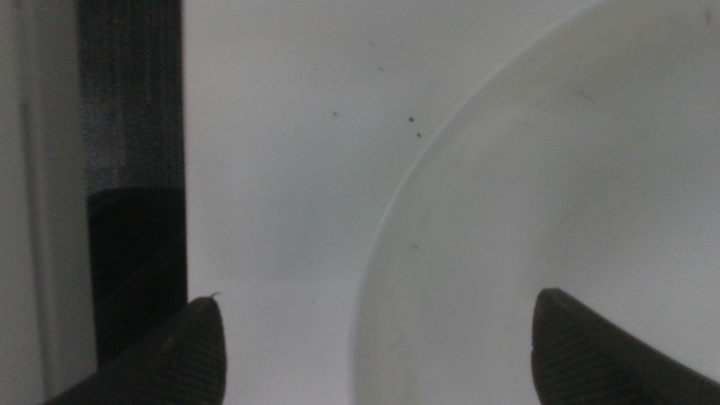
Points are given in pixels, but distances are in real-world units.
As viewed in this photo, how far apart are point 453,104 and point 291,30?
4.4 centimetres

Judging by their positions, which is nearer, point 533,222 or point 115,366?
point 115,366

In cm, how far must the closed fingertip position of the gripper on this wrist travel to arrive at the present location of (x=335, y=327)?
2.9

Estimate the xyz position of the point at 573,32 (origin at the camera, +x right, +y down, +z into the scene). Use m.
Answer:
(0.050, -0.042, 0.124)

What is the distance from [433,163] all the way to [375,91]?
0.023 metres

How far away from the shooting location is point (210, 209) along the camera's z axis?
137 mm

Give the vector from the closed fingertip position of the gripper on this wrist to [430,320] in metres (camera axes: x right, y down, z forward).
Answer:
(0.014, 0.003, 0.021)

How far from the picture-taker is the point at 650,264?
0.136m

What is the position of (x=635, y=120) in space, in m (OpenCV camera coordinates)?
(0.067, -0.021, 0.128)

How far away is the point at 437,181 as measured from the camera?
0.129 metres

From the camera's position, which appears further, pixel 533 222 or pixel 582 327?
pixel 533 222

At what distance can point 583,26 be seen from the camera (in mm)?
124

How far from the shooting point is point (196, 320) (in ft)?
0.338

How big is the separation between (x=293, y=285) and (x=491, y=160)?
0.063 metres

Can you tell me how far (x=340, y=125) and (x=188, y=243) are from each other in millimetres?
53

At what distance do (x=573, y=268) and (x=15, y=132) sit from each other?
0.491 ft

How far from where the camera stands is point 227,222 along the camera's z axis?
13.8 centimetres

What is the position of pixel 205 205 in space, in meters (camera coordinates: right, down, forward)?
(-0.043, 0.000, 0.137)

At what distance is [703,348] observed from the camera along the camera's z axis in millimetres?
141

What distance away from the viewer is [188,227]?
138mm

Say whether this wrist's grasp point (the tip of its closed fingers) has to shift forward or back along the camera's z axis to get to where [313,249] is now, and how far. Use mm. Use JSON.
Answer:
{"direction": "forward", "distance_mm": 20}

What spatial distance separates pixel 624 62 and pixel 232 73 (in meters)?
0.097

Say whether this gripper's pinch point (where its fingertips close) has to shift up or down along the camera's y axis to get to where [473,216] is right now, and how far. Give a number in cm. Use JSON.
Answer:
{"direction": "up", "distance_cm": 2.6}

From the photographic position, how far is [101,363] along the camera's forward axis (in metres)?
0.189
